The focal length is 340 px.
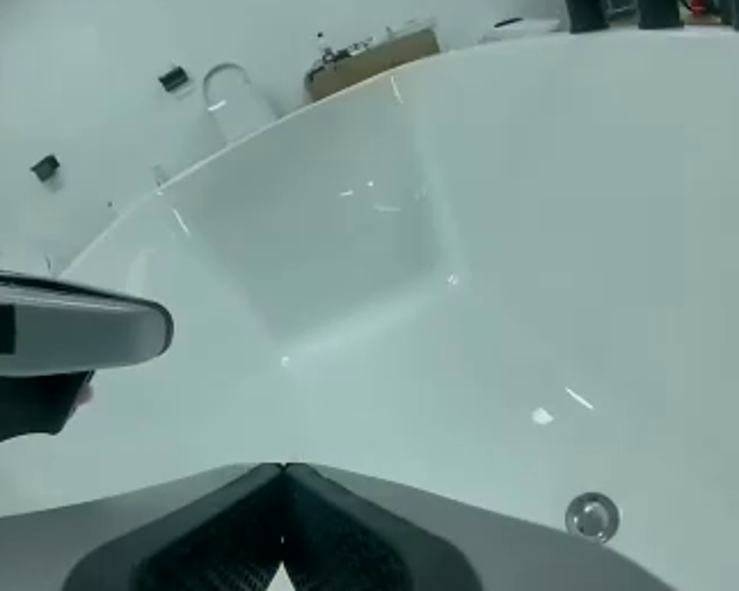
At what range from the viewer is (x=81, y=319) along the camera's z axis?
11.4 cm

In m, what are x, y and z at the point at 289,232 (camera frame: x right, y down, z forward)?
(-0.169, -0.137, 0.728)

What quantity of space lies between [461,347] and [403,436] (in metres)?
0.204

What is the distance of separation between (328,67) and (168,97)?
3.817 feet

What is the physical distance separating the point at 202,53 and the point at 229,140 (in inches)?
27.83

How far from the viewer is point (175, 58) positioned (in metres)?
1.877

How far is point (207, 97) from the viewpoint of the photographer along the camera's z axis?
1.927 metres

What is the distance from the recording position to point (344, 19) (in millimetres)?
2184

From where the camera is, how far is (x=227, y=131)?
2.016 metres

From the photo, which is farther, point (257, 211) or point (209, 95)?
point (209, 95)

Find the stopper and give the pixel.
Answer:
(593, 518)

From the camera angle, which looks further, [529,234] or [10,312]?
[529,234]

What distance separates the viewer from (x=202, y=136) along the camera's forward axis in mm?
2186

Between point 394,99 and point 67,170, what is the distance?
8.450 feet

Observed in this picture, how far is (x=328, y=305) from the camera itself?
2.559 feet

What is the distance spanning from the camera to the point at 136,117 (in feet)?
6.365

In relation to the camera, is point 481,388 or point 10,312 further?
point 481,388

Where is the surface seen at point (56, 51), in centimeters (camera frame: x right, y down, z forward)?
(-204.8, -175.4, 148.6)
